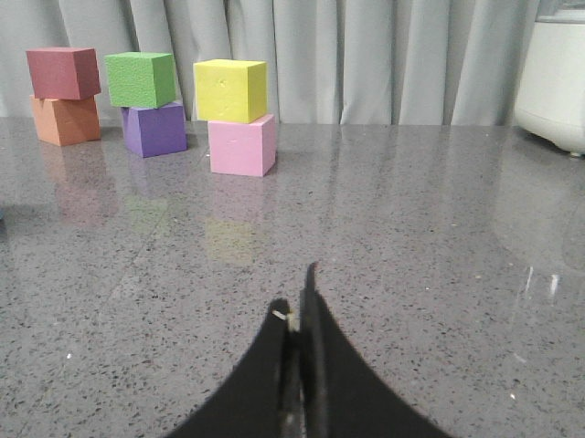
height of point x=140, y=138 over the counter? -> 2.5 centimetres
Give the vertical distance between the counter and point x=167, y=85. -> 8.2 centimetres
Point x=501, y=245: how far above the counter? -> 0.0 centimetres
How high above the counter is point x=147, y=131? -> 3.3 centimetres
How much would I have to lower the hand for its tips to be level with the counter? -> 9.3 centimetres
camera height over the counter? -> 16.9 centimetres
